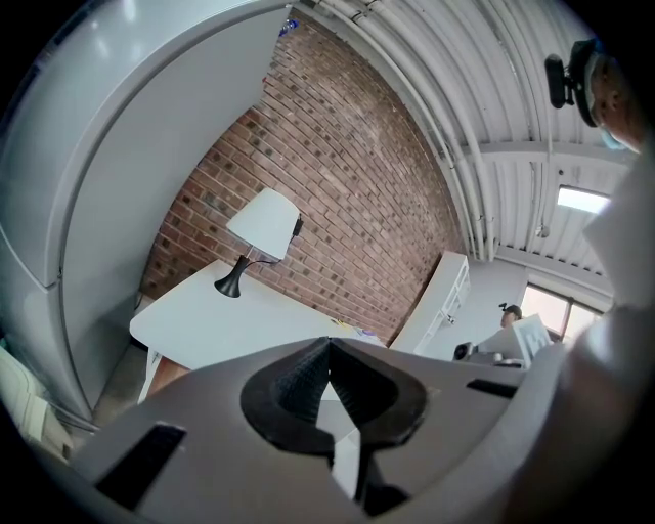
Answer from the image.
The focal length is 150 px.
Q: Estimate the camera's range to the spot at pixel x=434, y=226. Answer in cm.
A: 147.5cm
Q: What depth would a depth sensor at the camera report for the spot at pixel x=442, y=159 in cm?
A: 124.2cm
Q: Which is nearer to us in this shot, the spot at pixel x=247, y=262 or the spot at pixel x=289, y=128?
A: The spot at pixel x=247, y=262
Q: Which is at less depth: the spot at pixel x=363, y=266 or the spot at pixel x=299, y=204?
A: The spot at pixel x=299, y=204
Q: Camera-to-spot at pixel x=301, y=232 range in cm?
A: 85.4cm
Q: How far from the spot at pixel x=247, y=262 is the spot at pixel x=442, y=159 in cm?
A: 199.4cm
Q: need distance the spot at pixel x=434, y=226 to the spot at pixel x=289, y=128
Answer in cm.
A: 162.8cm
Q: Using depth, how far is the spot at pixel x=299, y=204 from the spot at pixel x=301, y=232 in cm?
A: 15.9cm
